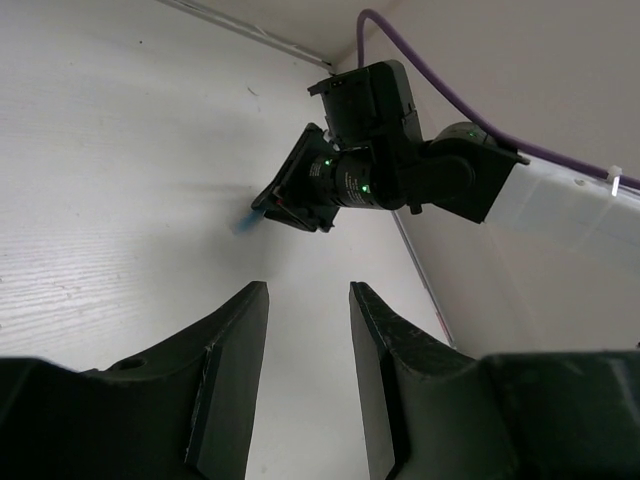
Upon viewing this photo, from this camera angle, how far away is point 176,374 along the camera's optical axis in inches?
2.45

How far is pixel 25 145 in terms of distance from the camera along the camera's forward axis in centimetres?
32.6

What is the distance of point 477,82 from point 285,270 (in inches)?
20.13

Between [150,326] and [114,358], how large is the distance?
0.040m

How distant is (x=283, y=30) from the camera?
723mm

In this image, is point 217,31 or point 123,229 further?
point 217,31

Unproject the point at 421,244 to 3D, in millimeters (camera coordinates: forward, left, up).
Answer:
(812, -205, 2)

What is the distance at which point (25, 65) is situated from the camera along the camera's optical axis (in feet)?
1.165

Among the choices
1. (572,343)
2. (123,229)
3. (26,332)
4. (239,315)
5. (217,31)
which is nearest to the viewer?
(239,315)

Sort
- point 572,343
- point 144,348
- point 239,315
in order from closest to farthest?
point 239,315 → point 144,348 → point 572,343

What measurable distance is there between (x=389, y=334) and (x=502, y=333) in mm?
731

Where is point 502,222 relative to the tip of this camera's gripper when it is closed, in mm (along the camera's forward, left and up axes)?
(153, -145, 34)

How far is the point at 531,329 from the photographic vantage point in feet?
2.291

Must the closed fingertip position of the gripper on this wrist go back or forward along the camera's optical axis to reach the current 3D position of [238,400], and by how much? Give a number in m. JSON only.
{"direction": "back", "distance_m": 0.051}

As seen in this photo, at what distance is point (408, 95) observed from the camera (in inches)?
12.77

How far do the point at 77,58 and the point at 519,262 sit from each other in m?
0.711

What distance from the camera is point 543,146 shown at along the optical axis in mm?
651

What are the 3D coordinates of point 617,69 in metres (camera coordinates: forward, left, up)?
(0.576, -0.438, 0.262)

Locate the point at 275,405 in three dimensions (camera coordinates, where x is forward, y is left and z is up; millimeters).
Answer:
(399, 48, -164)

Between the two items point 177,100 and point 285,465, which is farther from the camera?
point 177,100

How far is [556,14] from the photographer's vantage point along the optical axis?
61.5 cm

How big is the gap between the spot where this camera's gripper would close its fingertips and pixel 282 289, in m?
0.327

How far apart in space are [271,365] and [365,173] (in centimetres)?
22.4

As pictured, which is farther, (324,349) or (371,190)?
(324,349)

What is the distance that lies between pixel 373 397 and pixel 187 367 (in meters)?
0.038

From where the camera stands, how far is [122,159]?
38.7 cm

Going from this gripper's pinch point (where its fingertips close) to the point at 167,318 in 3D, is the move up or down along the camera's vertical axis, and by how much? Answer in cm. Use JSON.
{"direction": "down", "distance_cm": 5.0}
